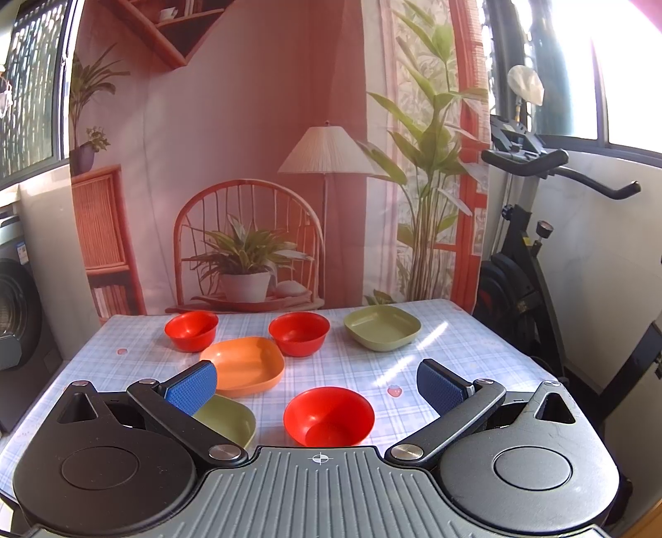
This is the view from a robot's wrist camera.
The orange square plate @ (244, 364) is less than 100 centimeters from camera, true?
Yes
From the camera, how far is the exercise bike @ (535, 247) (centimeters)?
75
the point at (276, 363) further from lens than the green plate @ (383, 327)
No
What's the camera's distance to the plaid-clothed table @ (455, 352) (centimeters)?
56
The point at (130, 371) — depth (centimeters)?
52
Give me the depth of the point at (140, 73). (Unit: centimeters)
57
